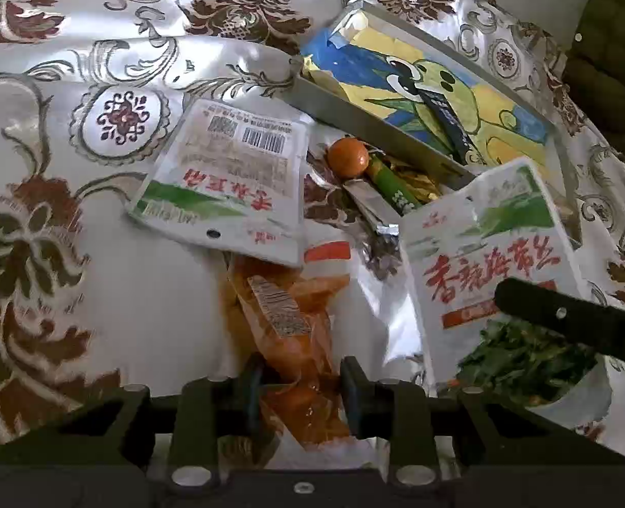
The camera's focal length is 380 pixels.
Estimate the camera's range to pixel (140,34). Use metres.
0.268 metres or so.

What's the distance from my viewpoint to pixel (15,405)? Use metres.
Its depth is about 0.110 metres.

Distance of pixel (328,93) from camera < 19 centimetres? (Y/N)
N

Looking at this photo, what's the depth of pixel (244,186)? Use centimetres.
Around 23.0 centimetres.

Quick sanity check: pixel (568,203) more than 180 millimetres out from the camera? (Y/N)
Y

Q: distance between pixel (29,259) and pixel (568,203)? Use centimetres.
The distance is about 49.5 centimetres.

